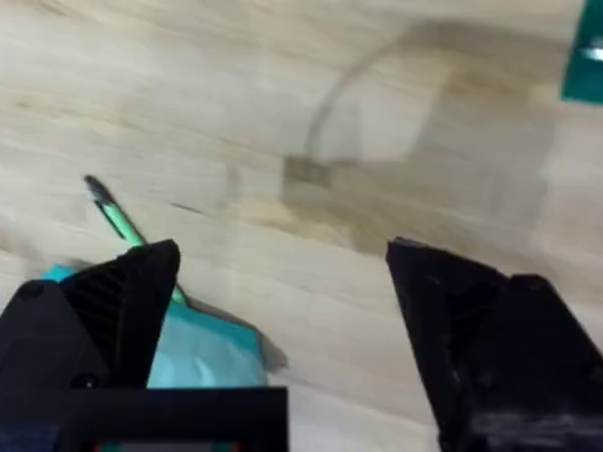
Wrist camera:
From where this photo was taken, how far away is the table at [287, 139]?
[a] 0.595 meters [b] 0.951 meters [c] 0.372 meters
c
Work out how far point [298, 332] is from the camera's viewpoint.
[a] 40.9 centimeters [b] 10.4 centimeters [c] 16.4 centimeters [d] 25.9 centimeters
a
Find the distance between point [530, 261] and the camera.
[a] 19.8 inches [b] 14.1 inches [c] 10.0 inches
b
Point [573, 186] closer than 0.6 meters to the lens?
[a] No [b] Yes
b
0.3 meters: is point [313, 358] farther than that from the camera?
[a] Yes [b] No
a
